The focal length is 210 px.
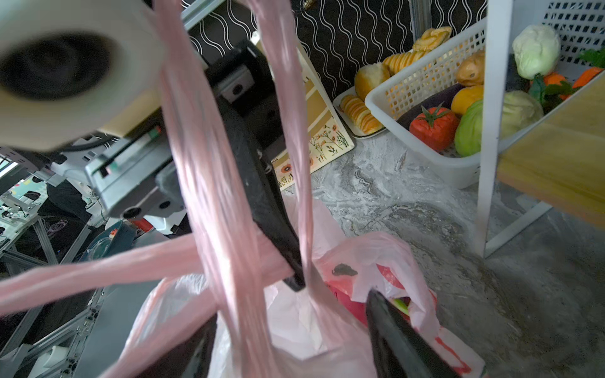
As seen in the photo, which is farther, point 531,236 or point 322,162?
point 322,162

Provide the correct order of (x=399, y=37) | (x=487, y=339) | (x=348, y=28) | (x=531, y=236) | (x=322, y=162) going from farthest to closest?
(x=399, y=37), (x=348, y=28), (x=322, y=162), (x=531, y=236), (x=487, y=339)

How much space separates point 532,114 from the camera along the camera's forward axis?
0.879 feet

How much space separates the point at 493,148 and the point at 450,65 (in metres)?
0.371

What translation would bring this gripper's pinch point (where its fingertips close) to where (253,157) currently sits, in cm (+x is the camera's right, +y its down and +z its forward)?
(-1.6, -6.1, -0.1)

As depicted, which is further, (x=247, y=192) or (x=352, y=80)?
(x=352, y=80)

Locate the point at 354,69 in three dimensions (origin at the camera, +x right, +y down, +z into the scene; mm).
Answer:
(197, -336, 664)

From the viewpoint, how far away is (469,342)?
23.9cm

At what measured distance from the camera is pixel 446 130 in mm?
356

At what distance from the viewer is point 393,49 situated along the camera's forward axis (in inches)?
26.03

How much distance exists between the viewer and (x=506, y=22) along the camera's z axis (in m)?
0.116

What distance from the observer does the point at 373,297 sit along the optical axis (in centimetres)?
8.7

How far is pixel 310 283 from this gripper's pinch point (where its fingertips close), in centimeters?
1.2

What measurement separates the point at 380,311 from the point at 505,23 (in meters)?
0.157

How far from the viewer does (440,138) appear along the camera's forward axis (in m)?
0.360

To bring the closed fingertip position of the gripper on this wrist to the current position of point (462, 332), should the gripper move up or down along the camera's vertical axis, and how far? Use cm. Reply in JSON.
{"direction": "down", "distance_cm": 11.3}

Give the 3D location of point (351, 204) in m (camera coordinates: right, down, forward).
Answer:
(0.122, 0.040, 0.432)

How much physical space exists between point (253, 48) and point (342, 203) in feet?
1.239

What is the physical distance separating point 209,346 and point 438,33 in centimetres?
77.7

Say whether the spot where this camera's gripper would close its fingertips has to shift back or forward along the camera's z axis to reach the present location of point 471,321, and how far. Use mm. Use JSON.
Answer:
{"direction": "forward", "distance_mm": 154}

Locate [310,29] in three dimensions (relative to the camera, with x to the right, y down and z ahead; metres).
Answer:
(0.052, -0.395, 0.575)

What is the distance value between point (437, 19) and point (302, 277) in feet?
2.612

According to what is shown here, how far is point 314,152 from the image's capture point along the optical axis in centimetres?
52.9

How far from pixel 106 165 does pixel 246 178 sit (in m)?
0.065

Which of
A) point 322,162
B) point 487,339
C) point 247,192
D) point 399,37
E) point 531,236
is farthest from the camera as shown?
point 399,37

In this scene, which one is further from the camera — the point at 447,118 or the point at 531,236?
the point at 447,118

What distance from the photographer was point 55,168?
0.309 m
